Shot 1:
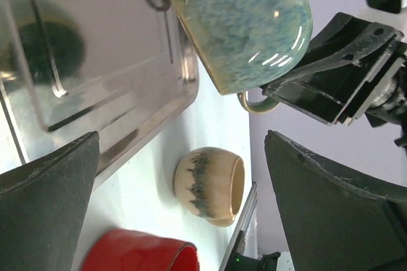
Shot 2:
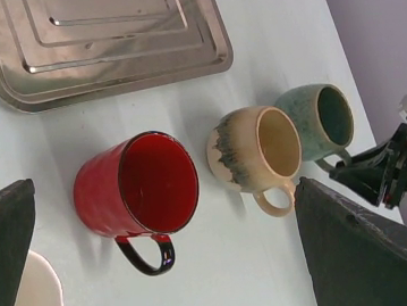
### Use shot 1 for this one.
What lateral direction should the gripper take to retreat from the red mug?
right

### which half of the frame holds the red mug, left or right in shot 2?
left

